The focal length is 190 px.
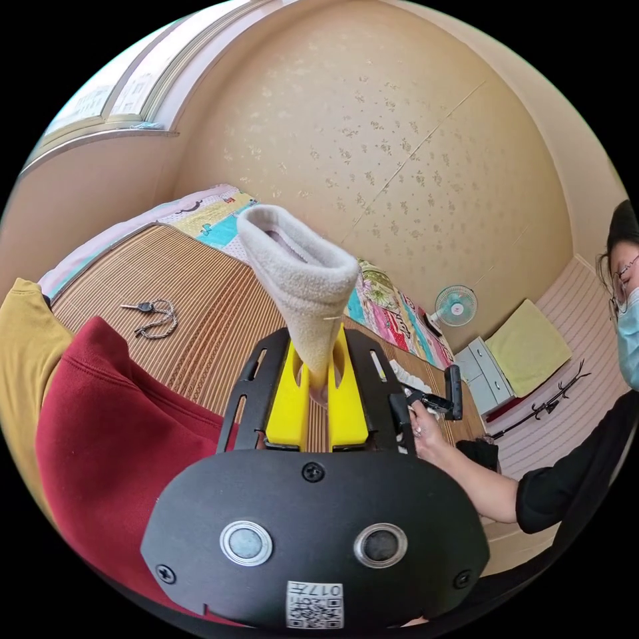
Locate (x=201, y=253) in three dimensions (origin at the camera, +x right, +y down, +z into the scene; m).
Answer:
(-0.428, -0.259, 0.551)

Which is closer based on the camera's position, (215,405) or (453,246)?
(215,405)

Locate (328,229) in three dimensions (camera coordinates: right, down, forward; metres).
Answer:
(0.045, -0.738, 1.315)

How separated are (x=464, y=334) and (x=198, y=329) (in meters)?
2.844

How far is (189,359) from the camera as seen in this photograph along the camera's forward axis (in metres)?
0.350

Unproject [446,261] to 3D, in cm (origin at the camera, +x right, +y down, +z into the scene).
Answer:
(114.4, -59.8, 145.7)

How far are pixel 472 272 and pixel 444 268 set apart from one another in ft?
1.249

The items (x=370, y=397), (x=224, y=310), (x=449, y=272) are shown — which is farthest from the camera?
(x=449, y=272)

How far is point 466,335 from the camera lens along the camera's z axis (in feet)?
7.070

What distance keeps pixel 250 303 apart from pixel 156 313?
27.5 centimetres

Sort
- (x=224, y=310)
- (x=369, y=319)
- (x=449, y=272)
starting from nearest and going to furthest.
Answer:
(x=224, y=310), (x=369, y=319), (x=449, y=272)

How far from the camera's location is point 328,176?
1052 mm

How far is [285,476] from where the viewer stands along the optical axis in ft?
0.145

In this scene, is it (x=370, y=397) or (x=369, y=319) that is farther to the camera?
(x=369, y=319)

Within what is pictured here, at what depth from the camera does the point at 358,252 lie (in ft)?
4.720

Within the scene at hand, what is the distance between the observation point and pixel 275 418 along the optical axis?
67 millimetres

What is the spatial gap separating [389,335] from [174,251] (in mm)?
1053

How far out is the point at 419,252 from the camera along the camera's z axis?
1.417 m

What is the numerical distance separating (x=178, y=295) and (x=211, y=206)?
687 millimetres

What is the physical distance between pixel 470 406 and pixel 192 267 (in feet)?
5.988

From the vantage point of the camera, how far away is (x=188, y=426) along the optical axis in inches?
10.45

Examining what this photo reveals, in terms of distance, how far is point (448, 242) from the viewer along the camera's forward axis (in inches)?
52.40

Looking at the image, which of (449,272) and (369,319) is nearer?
(369,319)
